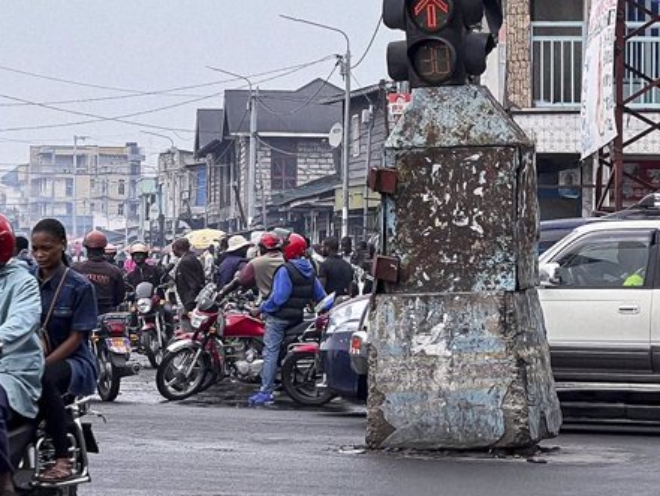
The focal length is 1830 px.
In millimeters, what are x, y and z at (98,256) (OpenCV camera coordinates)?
(-2618, 101, 20606)

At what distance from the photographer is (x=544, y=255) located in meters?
16.9

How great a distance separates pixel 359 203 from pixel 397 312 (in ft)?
134

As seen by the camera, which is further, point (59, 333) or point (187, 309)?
point (187, 309)

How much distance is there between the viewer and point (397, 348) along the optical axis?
551 inches

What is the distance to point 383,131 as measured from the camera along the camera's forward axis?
55303mm

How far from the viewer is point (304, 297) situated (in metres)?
19.6

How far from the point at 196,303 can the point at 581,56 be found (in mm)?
10947

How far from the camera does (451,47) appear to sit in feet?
45.5

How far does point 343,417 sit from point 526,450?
15.5ft

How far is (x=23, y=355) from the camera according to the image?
27.6 ft

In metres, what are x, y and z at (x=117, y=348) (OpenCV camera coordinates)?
(-2.29, 1.08, 19.67)

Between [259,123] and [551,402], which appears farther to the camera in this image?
[259,123]

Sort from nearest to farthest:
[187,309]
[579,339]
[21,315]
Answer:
[21,315] → [579,339] → [187,309]

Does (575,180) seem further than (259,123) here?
No

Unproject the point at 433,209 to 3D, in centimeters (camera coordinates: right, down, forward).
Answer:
(79, -30, 1397)

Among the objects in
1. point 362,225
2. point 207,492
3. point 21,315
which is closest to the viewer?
point 21,315

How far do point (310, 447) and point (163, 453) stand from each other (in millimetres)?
1453

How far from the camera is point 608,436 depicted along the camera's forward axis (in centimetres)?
1641

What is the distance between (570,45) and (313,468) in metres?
18.9

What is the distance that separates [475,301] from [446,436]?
1.04m

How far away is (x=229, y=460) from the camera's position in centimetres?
1339

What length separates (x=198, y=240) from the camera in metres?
51.3
